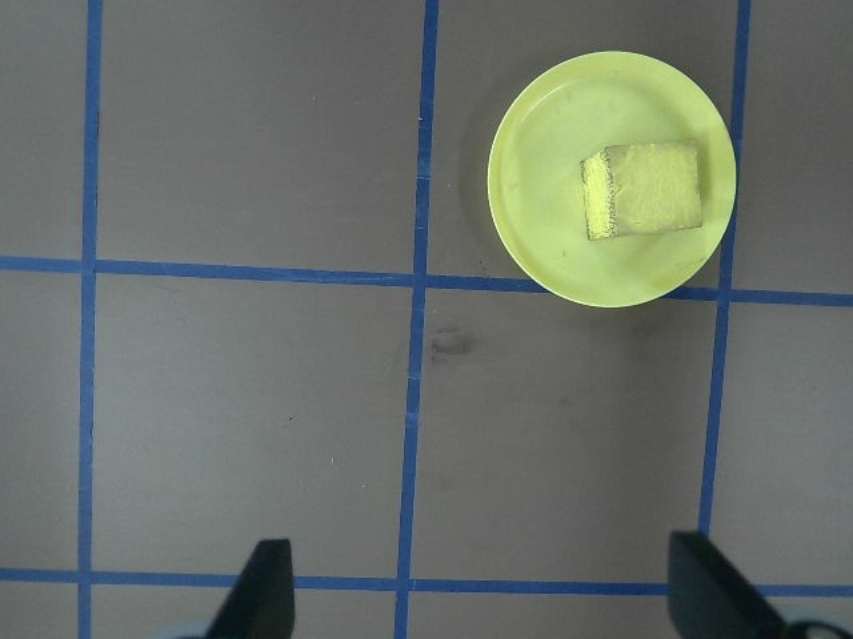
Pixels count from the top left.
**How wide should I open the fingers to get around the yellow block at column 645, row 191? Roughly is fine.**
0.08 meters

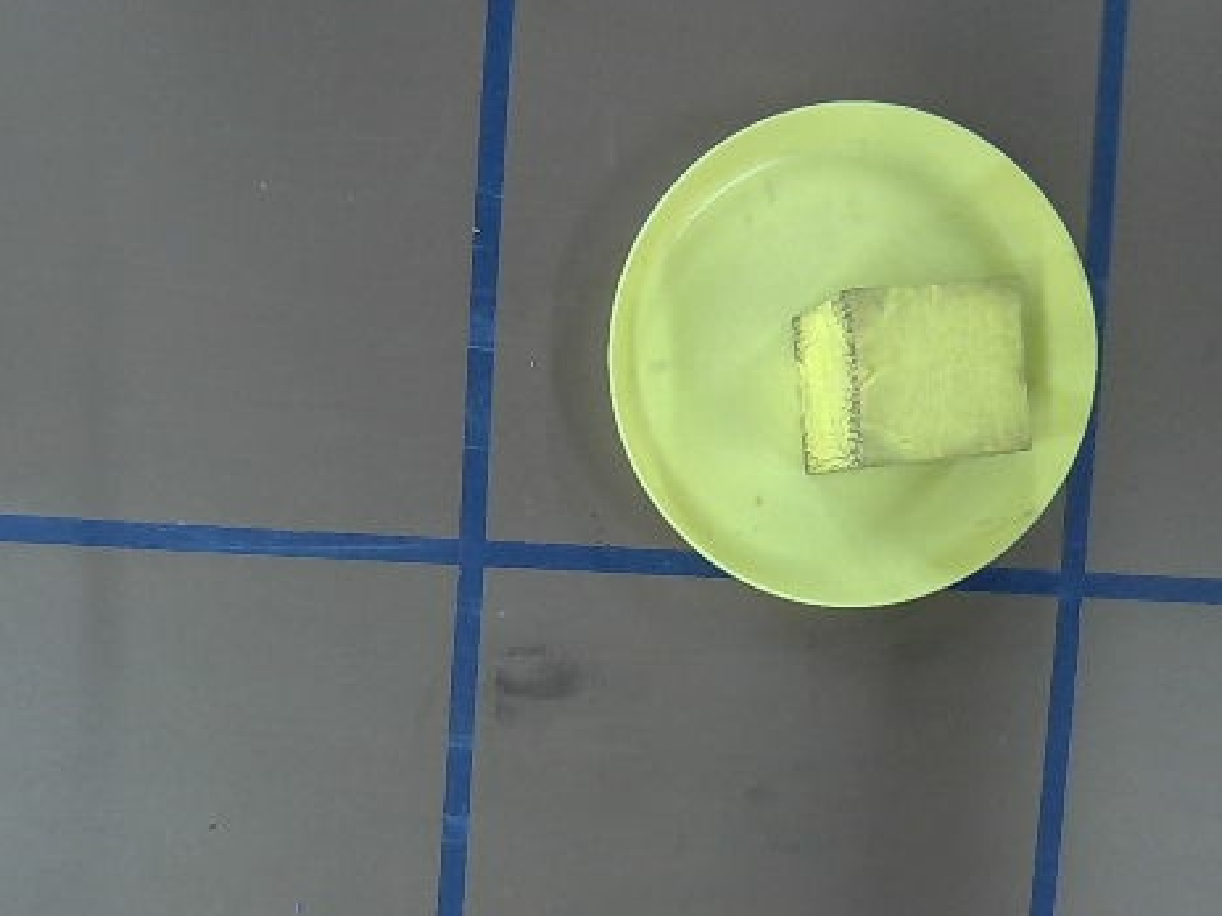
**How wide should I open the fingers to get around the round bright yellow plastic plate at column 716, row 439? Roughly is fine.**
0.18 meters

